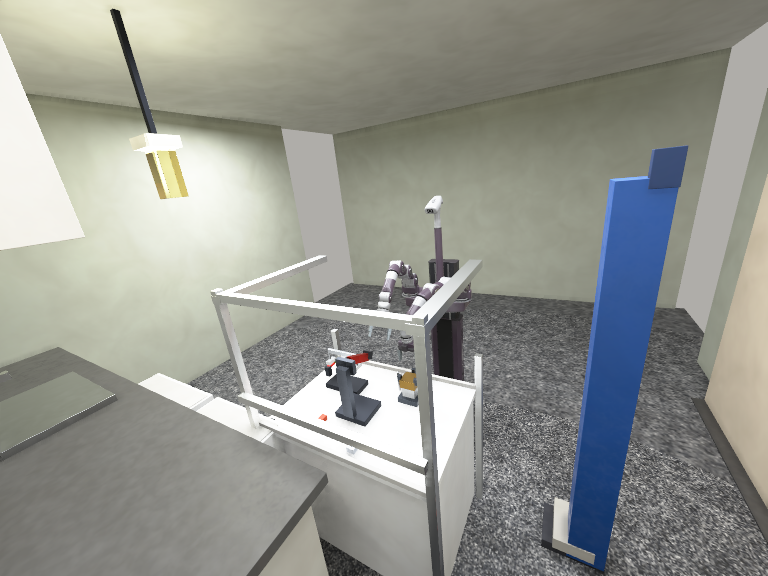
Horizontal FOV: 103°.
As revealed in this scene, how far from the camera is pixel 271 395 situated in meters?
3.165

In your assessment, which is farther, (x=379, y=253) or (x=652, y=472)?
(x=379, y=253)

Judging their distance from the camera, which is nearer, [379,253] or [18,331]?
[18,331]

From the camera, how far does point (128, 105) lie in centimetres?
286.2

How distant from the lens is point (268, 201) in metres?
4.331

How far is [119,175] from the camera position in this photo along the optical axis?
112.88 inches

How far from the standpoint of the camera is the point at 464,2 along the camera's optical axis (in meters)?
1.760

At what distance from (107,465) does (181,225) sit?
106.94 inches

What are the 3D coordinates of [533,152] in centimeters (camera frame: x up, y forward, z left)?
(184.7, 419.9, -203.8)

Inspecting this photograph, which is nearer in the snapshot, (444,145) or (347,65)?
(347,65)

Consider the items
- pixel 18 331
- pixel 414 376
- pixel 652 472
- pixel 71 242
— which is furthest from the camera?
pixel 71 242

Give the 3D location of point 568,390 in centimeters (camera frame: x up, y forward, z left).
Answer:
(-92.6, 278.1, -166.6)

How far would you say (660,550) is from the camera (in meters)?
1.592

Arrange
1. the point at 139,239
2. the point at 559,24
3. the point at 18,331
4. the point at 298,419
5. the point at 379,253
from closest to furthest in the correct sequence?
the point at 298,419 → the point at 559,24 → the point at 18,331 → the point at 139,239 → the point at 379,253

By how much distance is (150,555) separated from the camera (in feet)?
3.115

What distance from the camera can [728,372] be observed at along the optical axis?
2.194m

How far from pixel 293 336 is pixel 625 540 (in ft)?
12.612

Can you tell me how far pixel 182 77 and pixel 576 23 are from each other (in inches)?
115.40

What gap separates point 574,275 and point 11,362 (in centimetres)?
604.3

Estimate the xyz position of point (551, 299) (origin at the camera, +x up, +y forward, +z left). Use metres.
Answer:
(-0.175, 4.695, -2.553)

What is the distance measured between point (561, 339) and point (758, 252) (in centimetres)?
185.5

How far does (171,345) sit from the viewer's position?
11.034 feet

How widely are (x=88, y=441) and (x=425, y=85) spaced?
384.6 cm
